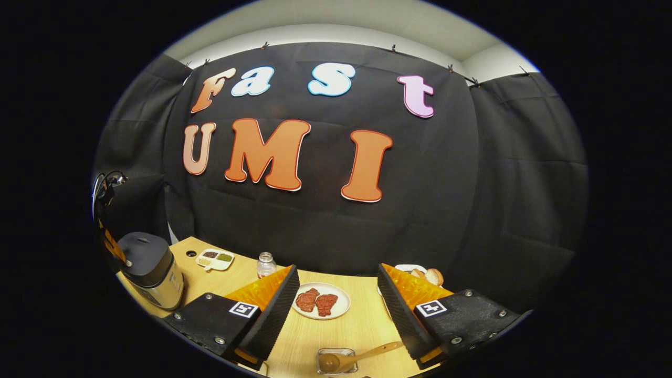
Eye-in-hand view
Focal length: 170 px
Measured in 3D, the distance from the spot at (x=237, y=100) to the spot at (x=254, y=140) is 31.0 cm.
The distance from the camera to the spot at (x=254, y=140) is 64.0 cm.
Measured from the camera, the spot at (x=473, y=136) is 65.1 cm away.
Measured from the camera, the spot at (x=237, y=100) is 62.0 cm away.
